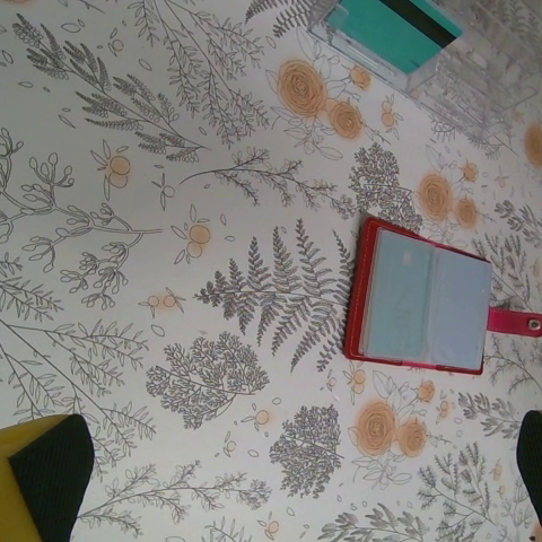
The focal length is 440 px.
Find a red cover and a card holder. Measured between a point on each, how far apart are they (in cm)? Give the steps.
Red cover: at (531, 324), depth ≈ 38.9 cm
Card holder: at (420, 313), depth ≈ 34.5 cm
Gap across the image ≈ 11.3 cm
Depth gap = 38.9 − 34.5 = 4.4 cm
Straight-line distance = √(gap across the image² + depth gap²) = √(11.3² + 4.4²) = 12.1 cm
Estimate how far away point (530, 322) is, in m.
0.388
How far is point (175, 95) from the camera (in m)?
0.259
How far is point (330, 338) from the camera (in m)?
0.310
